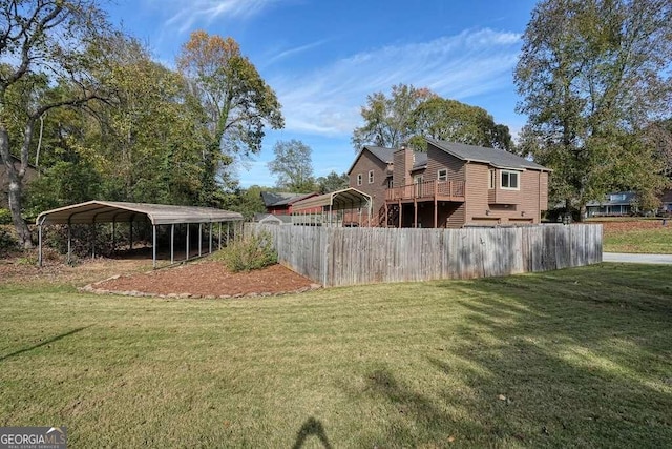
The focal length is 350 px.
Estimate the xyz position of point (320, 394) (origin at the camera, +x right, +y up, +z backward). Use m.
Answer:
(-0.15, -1.64, -3.37)

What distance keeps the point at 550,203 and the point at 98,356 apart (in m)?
36.3

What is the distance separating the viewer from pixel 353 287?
8703 millimetres

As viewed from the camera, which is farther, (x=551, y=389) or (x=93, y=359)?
(x=93, y=359)

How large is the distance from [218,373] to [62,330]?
3.07m

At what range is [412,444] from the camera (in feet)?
8.72

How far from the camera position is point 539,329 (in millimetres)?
5410

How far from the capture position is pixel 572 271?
37.2 ft

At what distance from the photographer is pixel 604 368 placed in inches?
157

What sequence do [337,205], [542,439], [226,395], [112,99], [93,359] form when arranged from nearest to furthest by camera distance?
[542,439], [226,395], [93,359], [112,99], [337,205]

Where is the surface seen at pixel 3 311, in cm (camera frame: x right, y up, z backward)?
(-587, -154, -620)

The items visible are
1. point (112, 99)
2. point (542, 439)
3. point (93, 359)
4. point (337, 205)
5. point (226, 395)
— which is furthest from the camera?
point (337, 205)

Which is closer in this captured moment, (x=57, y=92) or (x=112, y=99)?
(x=112, y=99)

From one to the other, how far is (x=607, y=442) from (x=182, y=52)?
34097mm

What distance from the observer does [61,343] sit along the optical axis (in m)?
4.63

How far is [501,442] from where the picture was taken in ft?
8.80

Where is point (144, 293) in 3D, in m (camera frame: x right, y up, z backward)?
(-4.36, -1.58, -7.98)

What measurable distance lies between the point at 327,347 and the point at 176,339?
2124mm

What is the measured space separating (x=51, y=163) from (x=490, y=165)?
32144 millimetres

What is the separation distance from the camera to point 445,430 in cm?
283

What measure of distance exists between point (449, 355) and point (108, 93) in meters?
17.4

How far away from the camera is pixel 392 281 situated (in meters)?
9.38

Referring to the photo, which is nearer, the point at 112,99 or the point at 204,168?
the point at 112,99
